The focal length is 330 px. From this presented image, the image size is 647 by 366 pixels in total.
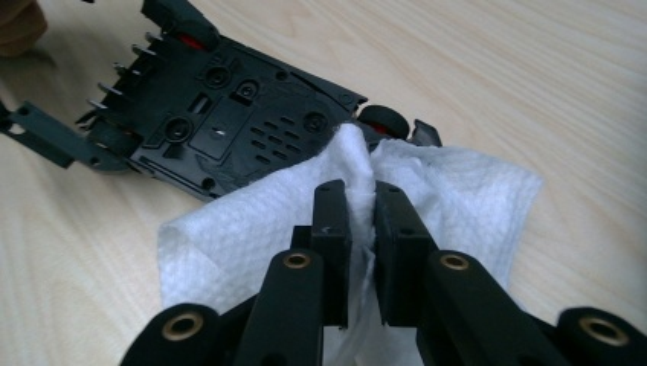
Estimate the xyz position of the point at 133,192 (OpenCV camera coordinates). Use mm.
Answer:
(-88, 5, 153)

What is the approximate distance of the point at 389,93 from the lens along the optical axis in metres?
0.180

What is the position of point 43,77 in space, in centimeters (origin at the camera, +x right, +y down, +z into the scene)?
(-16.5, -6.3, 19.4)

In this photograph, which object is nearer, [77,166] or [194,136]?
[194,136]

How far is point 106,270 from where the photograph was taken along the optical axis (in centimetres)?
13.5

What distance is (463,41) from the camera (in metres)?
0.201

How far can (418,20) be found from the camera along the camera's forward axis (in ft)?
0.696

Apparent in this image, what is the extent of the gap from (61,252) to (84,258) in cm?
1.1

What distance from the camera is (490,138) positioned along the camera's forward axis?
0.163 m

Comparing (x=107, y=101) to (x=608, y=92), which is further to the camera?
(x=608, y=92)

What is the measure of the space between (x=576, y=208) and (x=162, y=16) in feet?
0.668

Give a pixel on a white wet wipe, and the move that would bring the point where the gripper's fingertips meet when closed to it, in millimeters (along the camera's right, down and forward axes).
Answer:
(458, 199), offset (38, -1, 2)

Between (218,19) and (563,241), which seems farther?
(218,19)

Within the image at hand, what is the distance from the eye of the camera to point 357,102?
4.96 inches

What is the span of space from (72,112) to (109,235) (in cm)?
8.5

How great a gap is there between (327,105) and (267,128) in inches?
1.01

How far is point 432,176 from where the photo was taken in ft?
0.376

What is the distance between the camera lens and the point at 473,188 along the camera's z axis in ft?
0.386
